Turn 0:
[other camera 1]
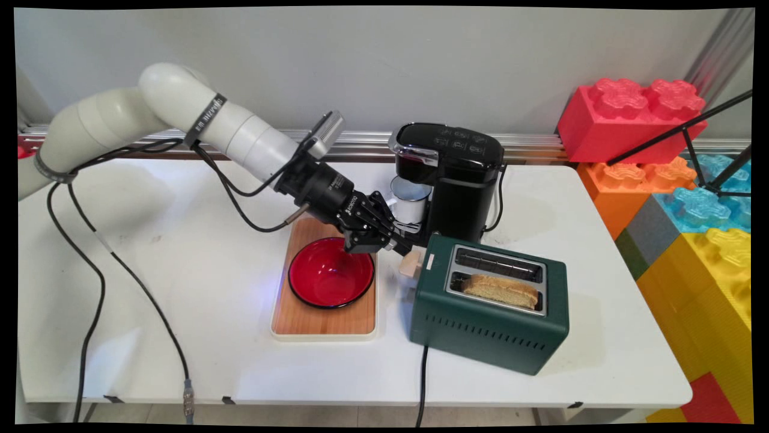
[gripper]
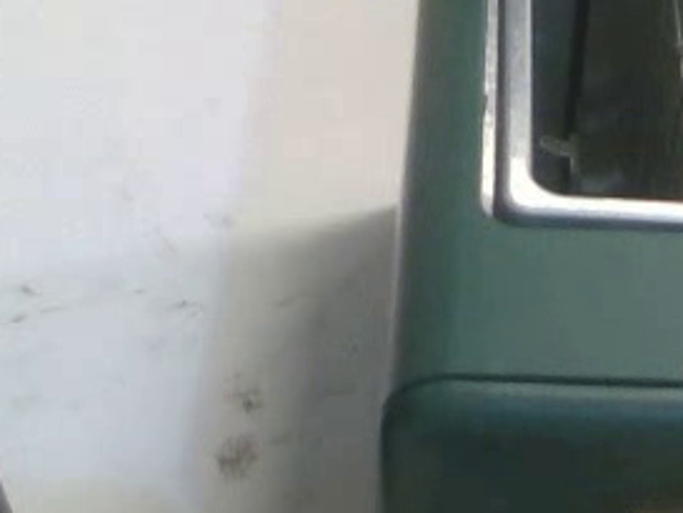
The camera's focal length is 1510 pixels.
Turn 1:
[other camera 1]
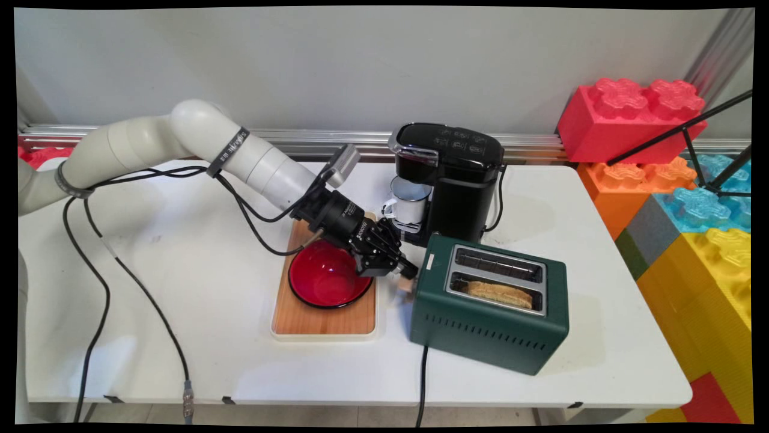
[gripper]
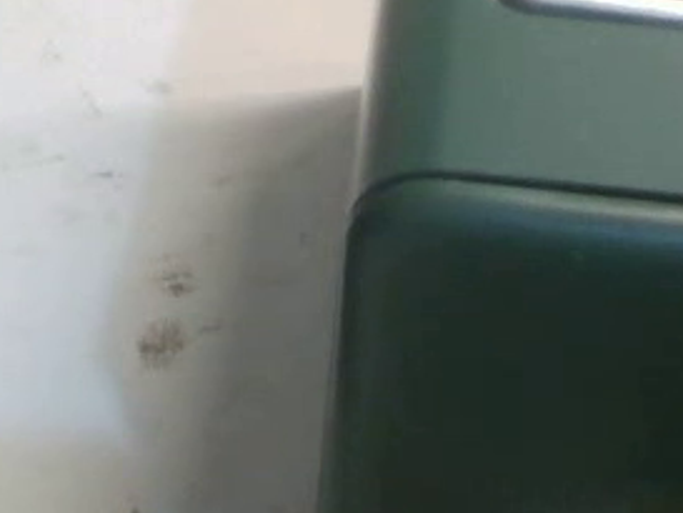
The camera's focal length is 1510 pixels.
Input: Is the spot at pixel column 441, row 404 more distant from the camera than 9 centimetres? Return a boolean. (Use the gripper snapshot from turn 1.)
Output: True
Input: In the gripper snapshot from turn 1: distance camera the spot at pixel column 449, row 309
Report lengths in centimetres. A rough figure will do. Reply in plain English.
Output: Estimated at 18 centimetres.
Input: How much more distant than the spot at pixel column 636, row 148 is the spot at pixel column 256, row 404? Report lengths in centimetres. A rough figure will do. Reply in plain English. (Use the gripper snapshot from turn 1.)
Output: Something like 17 centimetres.
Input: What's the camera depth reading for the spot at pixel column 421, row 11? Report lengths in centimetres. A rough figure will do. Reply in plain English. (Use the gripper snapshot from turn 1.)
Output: Around 20 centimetres.
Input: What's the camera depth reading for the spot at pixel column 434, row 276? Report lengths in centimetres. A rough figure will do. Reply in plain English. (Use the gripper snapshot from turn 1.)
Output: That's 18 centimetres.
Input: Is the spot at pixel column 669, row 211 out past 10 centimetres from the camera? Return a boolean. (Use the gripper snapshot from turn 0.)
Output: True
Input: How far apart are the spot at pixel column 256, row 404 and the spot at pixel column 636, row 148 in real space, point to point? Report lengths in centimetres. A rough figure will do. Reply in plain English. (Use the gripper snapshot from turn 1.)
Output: About 18 centimetres.
